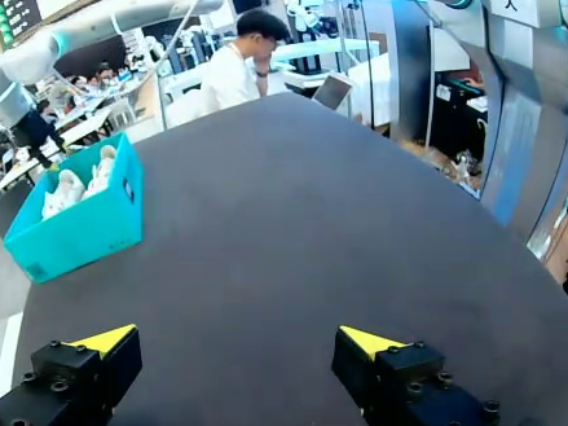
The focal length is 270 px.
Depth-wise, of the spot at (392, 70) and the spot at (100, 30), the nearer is the spot at (100, 30).
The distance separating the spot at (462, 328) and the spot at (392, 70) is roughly 78.6 inches.
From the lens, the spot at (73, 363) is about 2.1 inches away.
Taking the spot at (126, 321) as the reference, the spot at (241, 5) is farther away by 171.8 inches.
